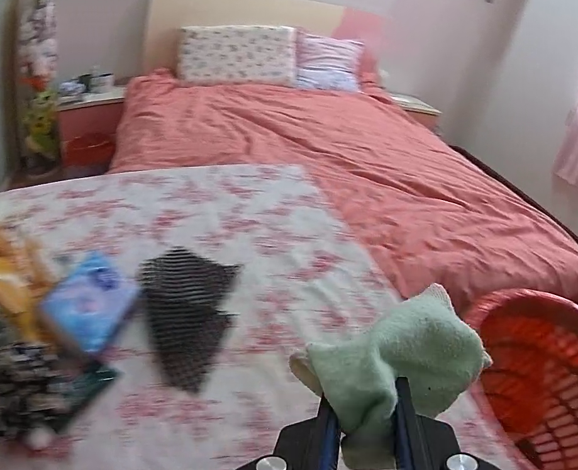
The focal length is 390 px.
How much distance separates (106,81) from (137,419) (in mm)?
2276

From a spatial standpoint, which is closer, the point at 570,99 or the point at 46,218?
the point at 46,218

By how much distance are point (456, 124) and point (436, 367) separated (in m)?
3.45

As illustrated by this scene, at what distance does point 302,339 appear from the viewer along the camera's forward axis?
0.935 ft

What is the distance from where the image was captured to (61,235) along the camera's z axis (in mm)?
363

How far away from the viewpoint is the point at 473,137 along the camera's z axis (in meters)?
3.05

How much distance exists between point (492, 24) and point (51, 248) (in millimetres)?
3428

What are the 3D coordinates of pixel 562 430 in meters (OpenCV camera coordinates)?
(0.368, 0.262, 0.382)

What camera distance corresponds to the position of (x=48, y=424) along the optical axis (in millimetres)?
183

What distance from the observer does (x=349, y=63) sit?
2317 millimetres

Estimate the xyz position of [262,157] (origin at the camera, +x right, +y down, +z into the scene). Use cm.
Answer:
(-9.1, -25.3, 125.7)

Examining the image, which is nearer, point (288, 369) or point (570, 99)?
point (288, 369)

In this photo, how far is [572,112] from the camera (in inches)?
81.51

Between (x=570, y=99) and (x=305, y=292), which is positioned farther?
(x=570, y=99)

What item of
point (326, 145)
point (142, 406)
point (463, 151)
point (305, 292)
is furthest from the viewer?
point (463, 151)

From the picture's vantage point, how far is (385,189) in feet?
3.85

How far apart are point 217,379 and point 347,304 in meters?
0.13

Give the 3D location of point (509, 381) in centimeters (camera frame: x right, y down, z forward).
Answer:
(29.7, 19.6, 43.9)

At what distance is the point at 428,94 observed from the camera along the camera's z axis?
2.86 m

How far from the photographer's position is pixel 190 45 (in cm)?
195.4

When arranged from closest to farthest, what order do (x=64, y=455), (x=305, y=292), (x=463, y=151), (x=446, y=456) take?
(x=446, y=456)
(x=64, y=455)
(x=305, y=292)
(x=463, y=151)

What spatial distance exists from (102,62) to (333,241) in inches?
91.51
